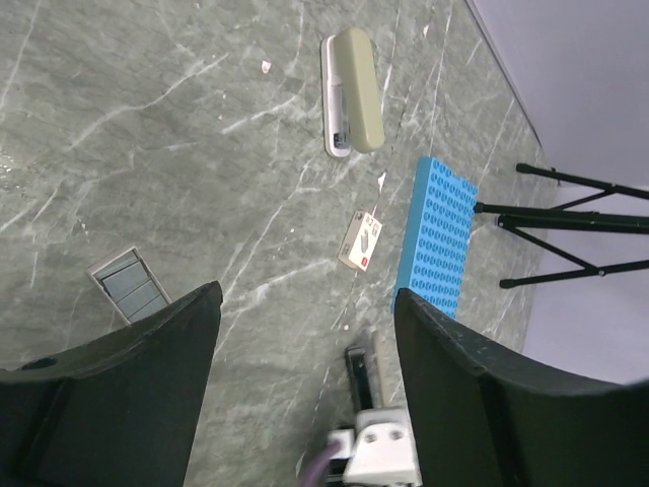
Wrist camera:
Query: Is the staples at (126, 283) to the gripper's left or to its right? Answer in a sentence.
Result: The staples at (126, 283) is positioned to the gripper's left.
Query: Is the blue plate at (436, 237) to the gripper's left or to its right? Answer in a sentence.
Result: The blue plate at (436, 237) is positioned to the gripper's right.
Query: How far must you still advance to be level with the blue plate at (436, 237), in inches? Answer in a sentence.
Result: Along the tool axis, the blue plate at (436, 237) sits beyond the tool tip by 9.4in.
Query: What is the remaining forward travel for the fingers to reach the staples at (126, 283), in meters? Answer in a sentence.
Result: The approach depth from the fingertips to the staples at (126, 283) is about 0.060m.
